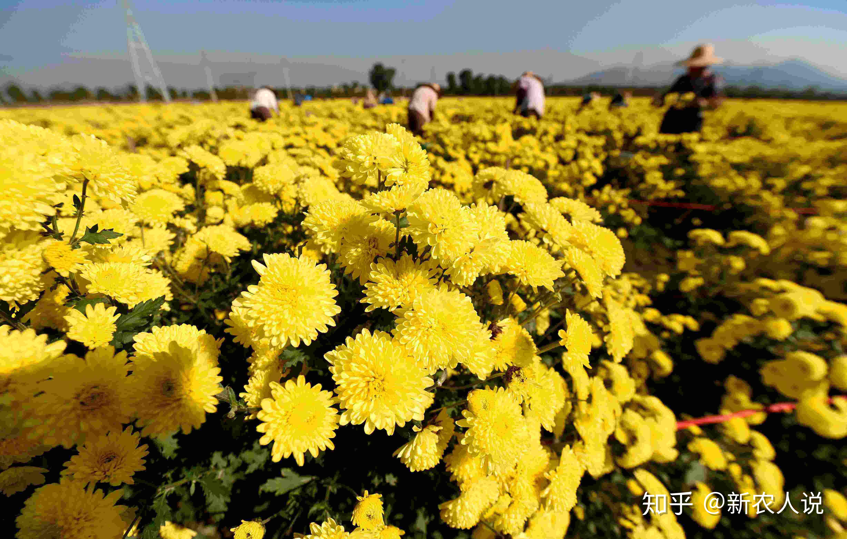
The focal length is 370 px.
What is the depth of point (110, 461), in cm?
19.3
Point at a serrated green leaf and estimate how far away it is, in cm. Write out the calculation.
Pixel: (284, 483)
Edge pixels: (259, 489), (312, 477)
Size in the image = sqrt((312 - 259)**2 + (489 - 477)**2) = 54 px
Physical size ~ 3.7 cm
Depth = focal length * physical size / size in the image = 370 * 3.7 / 54 = 25.4 cm
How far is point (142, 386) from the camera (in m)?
0.182
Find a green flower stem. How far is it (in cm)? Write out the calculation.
Pixel: (79, 212)
Edge pixels: (72, 245), (86, 178)
Size in the image = sqrt((86 - 72)**2 + (245 - 178)**2) = 68 px
Physical size ~ 3.7 cm
Depth = focal length * physical size / size in the image = 370 * 3.7 / 68 = 20.1 cm
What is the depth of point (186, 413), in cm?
18.5
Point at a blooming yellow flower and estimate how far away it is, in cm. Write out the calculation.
Pixel: (378, 382)
Edge pixels: (341, 344), (417, 420)
Size in the image = sqrt((417 - 341)**2 + (420 - 344)**2) = 107 px
Physical size ~ 5.4 cm
Depth = focal length * physical size / size in the image = 370 * 5.4 / 107 = 18.7 cm
